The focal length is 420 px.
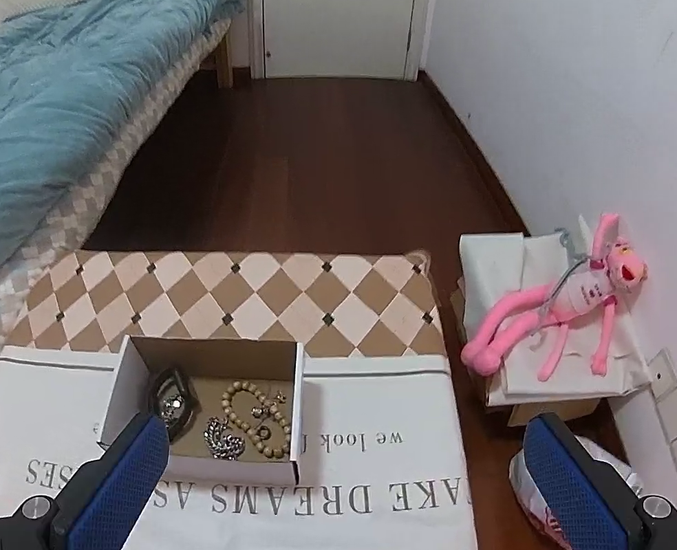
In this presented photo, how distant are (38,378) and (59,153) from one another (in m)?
0.373

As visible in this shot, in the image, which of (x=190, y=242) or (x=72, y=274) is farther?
(x=190, y=242)

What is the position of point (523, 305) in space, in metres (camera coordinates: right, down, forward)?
(0.391, 0.062, 0.835)

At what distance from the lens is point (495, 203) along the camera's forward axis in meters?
1.452

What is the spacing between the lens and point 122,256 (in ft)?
1.830

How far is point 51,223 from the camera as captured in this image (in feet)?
1.963

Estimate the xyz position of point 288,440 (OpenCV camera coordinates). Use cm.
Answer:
(-4.9, 15.9, 38.6)

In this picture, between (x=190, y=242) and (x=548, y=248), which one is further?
(x=190, y=242)

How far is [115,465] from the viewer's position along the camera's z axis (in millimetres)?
79

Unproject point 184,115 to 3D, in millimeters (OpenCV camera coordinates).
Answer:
(-737, -769, 1846)

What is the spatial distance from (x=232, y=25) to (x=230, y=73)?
10.77 inches

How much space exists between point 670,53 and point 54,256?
116.2 cm

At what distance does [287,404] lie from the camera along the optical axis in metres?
0.420

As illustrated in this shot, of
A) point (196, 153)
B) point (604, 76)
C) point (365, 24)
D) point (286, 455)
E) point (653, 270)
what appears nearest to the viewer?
point (286, 455)

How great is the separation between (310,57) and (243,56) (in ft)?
1.203

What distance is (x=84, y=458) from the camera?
357 millimetres

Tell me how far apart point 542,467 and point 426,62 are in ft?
8.016

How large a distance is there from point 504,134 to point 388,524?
52.47 inches

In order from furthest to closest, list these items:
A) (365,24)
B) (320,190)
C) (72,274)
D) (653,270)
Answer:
1. (365,24)
2. (320,190)
3. (653,270)
4. (72,274)

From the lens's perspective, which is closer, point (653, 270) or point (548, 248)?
point (653, 270)

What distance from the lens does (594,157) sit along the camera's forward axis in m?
0.853

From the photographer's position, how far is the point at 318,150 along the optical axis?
1.642 metres

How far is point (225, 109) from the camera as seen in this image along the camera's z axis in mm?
1885
